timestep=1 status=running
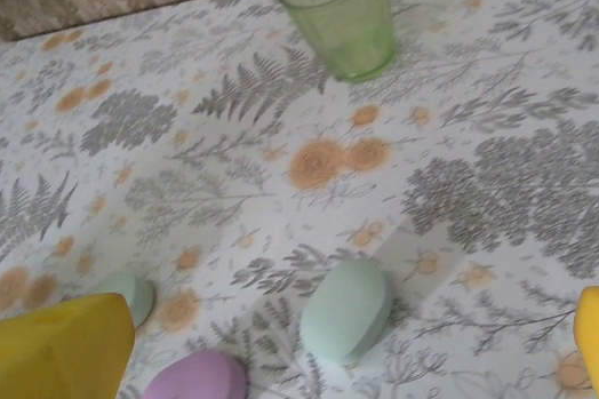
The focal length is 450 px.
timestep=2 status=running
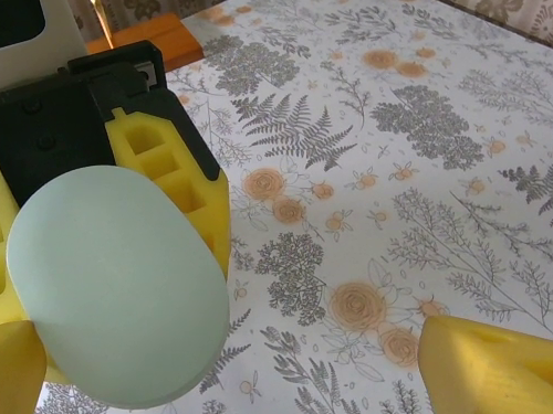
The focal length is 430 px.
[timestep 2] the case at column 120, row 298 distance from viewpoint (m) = 0.09
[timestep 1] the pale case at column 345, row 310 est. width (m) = 0.04
